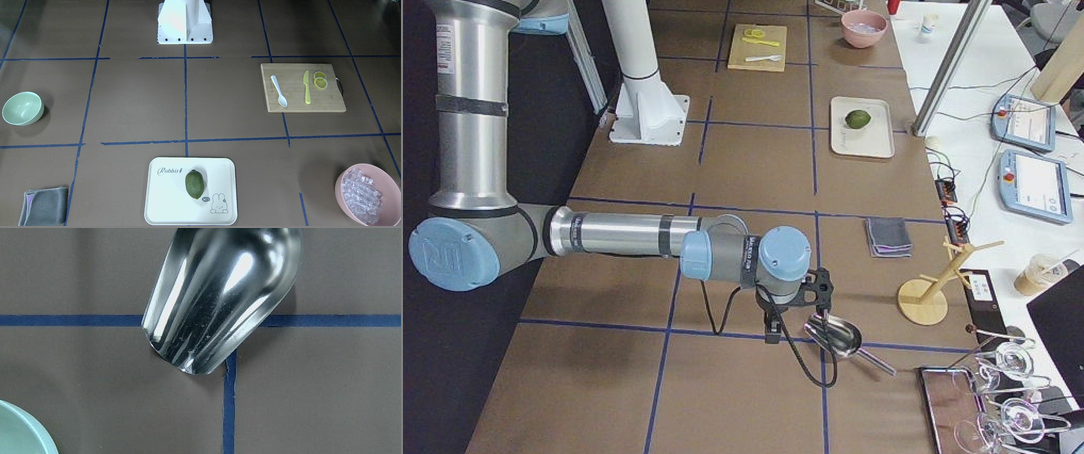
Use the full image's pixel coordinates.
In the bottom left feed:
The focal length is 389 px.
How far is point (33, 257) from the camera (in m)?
0.347
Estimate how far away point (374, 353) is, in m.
0.320
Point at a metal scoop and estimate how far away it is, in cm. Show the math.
Pixel: (222, 284)
Endpoints: (165, 258), (277, 303)
Span in pixels = √((277 - 165)² + (303 - 258)²) = 121 px
Actual span ≈ 9.4 cm
Depth = focal length · actual span / span in pixels = 389 · 9.4 / 121 = 30.2 cm
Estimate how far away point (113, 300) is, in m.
0.341
